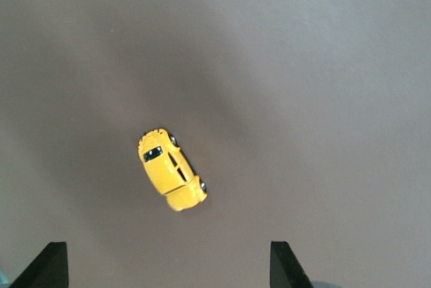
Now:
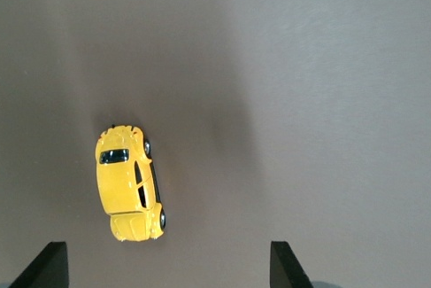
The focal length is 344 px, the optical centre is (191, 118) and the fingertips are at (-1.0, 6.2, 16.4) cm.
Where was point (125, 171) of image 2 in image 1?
[163, 161]
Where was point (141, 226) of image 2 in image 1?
[189, 196]
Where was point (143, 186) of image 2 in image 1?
[180, 167]
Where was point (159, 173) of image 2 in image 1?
[188, 154]
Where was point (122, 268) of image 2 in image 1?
[188, 230]
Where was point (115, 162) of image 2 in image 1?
[155, 157]
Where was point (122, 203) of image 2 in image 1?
[170, 184]
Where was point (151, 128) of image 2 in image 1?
[172, 126]
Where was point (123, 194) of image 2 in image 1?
[168, 178]
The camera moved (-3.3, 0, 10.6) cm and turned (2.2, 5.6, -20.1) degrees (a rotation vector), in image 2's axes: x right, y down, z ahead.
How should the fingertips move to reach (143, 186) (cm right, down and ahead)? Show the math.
Same point in image 1: (180, 167)
Lens distortion: small
Without the rotation = (180, 167) rotated by (-2.2, -5.6, 20.1) degrees = (128, 168)
Parallax in y = 168 - 186 = -18 px
Pixels from centre = 168 - 118 = 50 px
Depth = (focal length × move down - pixels from centre × move ahead) / parallax = (344 × 0 - 50 × 10.6) / (-18) = (0 - 530) / (-18) = -530 / (-18) = 29.4 cm
Right of the camera = (x - centre x) × depth / focal length = (143 - 191) × 29.4 / 344 = -4.1 cm
Down from the camera = (y - centre y) × depth / focal length = (186 - 118) × 29.4 / 344 = 5.8 cm
Offset = (right, down, depth) - fingertips = (-4.1, 5.8, 29.4) - (-1.0, 6.2, 16.4) = (-3.1, -0.4, 13.0) cm
Between the fingers? no
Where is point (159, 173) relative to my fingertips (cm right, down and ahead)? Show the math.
Same point in image 1: (188, 154)
Lens distortion: small, but the point shifts too little to triangulate reliably
Depth by eye ≈ 31.2 cm
Right of the camera = (x - centre x) × depth / focal length = (159 - 191) × 31.2 / 344 = -2.9 cm
Down from the camera = (y - centre y) × depth / focal length = (173 - 118) × 31.2 / 344 = 5.0 cm
Offset = (right, down, depth) - fingertips = (-2.9, 5.0, 31.2) - (-1.0, 6.2, 16.4) = (-1.9, -1.2, 14.8) cm
Between the fingers? no
